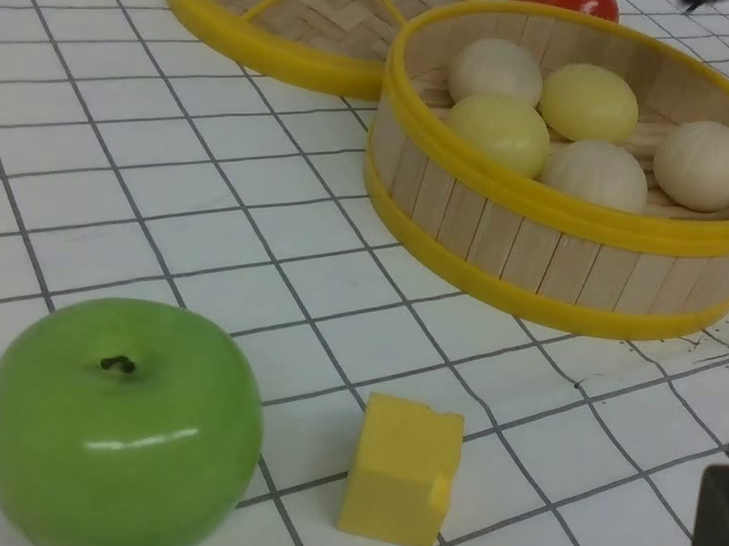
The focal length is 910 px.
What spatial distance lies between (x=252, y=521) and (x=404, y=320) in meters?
0.125

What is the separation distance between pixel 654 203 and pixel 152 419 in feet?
1.039

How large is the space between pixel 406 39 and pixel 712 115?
0.196m

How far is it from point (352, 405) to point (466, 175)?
0.114 m

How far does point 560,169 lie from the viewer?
0.420 metres

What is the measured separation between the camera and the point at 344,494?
301 millimetres

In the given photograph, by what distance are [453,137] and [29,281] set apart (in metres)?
0.182

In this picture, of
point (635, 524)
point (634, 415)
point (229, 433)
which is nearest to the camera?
point (229, 433)

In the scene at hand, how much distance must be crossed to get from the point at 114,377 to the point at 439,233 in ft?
0.664

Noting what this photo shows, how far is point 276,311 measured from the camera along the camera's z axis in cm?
38.5

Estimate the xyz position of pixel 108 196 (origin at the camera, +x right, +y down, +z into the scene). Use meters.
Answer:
(-0.113, -0.034, 0.418)

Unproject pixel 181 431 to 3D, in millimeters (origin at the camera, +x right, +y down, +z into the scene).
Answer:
(-49, 43, 249)

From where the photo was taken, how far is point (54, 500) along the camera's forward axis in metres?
0.244

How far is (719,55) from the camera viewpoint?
0.740m

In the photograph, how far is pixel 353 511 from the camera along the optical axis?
30.0 centimetres

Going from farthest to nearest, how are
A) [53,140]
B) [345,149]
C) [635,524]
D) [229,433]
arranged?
[345,149]
[53,140]
[635,524]
[229,433]

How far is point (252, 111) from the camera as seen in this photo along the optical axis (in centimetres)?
50.2

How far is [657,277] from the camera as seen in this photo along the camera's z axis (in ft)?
1.326

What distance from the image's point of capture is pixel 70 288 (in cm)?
36.8

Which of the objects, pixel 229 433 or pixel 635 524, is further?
pixel 635 524

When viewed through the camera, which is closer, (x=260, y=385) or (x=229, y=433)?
(x=229, y=433)

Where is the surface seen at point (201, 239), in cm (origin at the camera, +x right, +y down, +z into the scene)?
(-7.1, -1.5, 41.0)
